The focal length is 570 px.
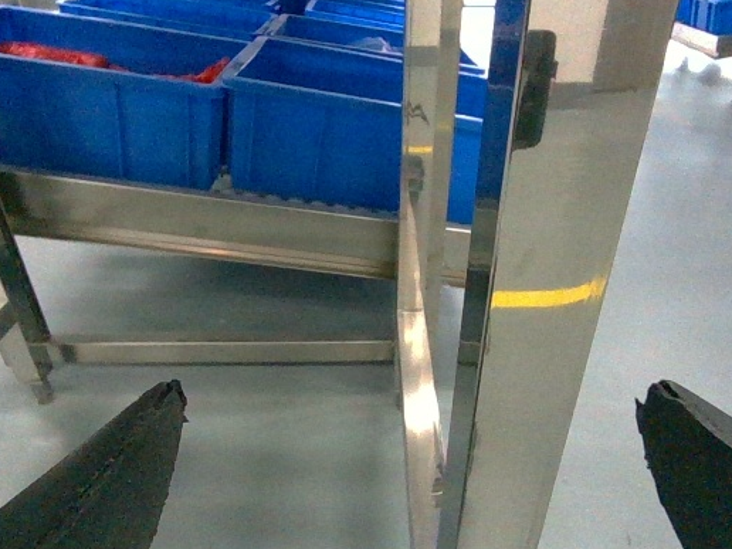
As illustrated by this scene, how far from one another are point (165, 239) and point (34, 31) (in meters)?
0.541

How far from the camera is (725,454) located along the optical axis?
0.259ft

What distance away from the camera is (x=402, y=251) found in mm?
763

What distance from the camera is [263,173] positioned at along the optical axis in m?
0.878

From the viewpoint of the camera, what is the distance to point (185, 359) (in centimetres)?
93.7

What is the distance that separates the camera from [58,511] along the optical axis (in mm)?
70

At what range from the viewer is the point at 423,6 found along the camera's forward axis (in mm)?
616

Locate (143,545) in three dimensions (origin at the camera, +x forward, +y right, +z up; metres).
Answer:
(0.090, -0.035, -0.043)

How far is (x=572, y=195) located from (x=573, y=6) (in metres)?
0.054

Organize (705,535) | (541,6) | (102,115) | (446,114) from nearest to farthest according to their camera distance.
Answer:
(705,535), (541,6), (446,114), (102,115)

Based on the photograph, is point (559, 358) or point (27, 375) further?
point (27, 375)

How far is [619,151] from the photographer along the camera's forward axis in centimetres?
16.9

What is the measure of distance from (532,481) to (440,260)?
439mm

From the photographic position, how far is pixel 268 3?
5.393ft

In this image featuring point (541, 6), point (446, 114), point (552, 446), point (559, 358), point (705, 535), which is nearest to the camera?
point (705, 535)

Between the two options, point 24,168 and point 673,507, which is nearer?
point 673,507

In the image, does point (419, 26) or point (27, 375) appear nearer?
point (419, 26)

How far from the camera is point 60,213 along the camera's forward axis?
0.841m

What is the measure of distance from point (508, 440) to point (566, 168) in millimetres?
117

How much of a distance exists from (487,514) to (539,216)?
0.490 feet

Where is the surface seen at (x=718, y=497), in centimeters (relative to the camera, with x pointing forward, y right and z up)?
(8.1, 5.0, -3.1)

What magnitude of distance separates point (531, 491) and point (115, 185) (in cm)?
74.8

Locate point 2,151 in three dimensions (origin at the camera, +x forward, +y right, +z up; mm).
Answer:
(841, -546, 186)
